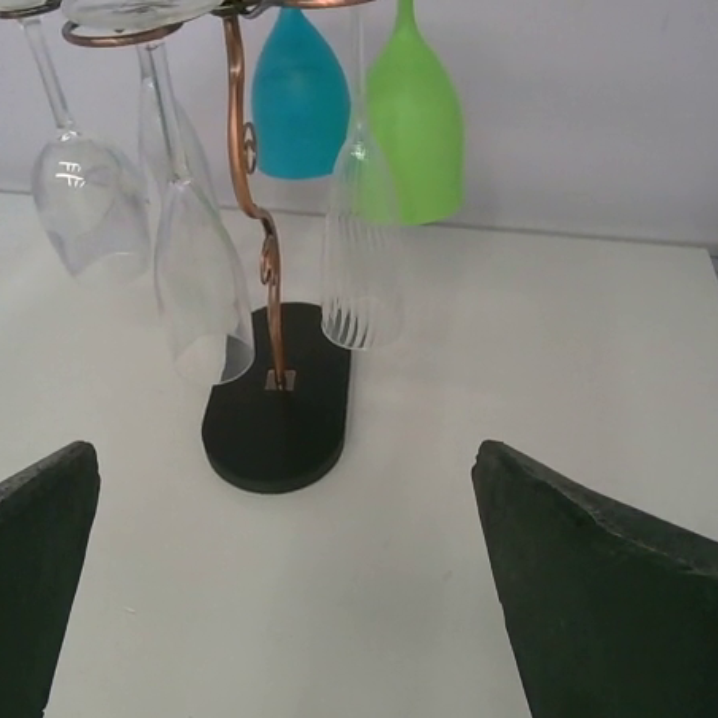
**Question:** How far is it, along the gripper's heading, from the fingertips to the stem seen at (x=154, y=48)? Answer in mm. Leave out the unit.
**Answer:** 208

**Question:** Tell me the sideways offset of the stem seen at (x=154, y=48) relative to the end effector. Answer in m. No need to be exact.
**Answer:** 0.06 left

